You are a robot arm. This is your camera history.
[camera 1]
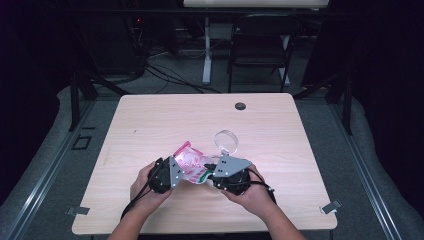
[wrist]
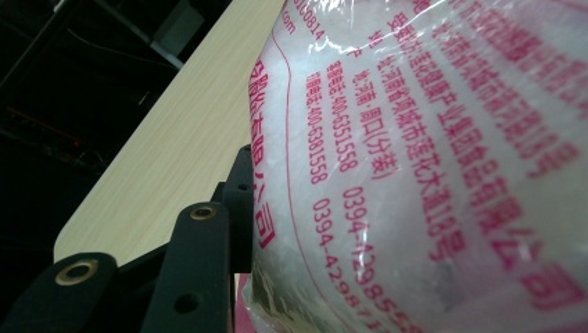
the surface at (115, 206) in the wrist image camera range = 38.0 cm
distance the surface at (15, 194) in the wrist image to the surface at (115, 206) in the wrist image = 108.5 cm
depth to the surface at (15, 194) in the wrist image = 110.7 cm
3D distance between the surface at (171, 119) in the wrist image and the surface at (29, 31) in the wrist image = 153.3 cm
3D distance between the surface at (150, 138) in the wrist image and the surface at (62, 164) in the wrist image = 111.3 cm
